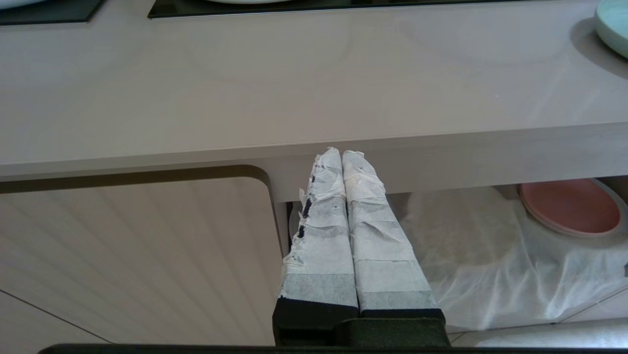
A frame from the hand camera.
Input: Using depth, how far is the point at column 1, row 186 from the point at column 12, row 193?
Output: About 0.5 inches.
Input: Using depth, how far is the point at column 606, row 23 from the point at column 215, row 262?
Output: About 21.8 inches.
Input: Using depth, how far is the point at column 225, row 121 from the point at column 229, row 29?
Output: About 7.2 inches.
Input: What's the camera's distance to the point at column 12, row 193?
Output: About 11.8 inches.
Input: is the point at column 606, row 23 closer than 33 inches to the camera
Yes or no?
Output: Yes.
